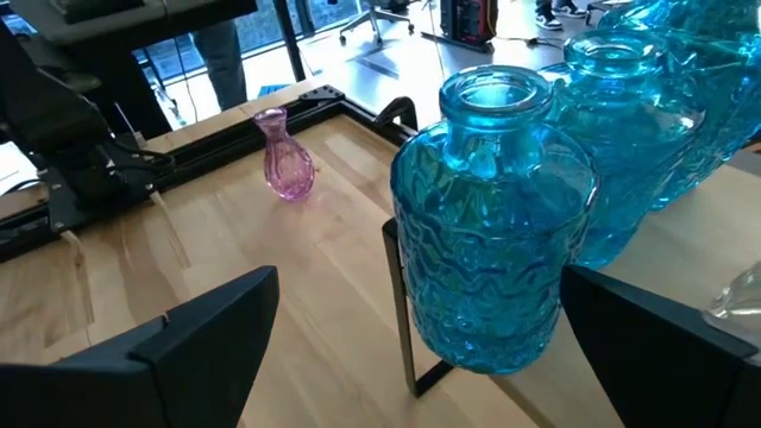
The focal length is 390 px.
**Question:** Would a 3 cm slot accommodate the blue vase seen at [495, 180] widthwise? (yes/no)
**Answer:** no

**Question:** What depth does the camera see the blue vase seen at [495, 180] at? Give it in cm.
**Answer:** From the lens, the blue vase seen at [495, 180] is about 10.5 cm away.

